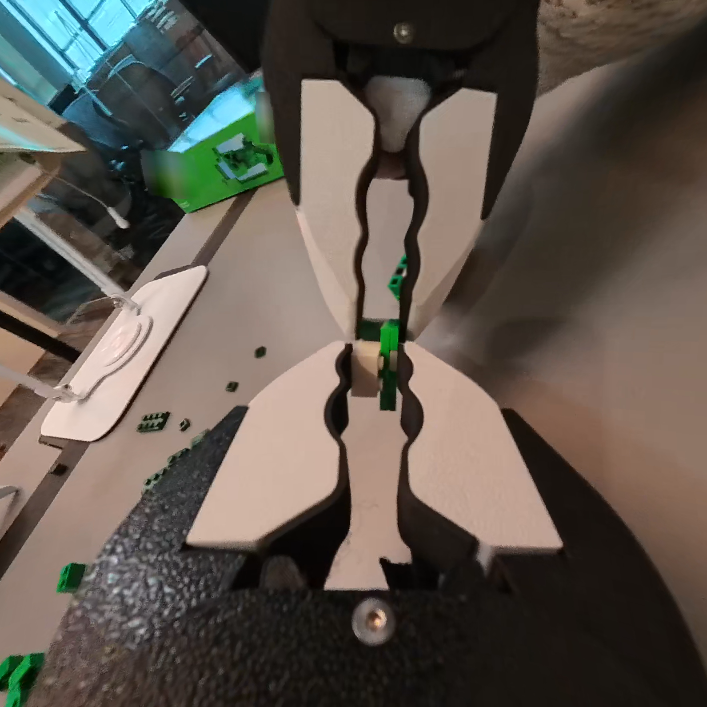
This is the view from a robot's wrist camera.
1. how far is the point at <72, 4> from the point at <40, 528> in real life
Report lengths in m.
6.395 m
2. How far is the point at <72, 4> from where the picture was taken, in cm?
438.6 cm
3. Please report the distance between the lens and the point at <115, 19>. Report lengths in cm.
435.4 cm
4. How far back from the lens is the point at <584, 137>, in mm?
235 mm
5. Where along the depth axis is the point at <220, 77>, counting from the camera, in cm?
347.1 cm
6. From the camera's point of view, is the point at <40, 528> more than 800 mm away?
no
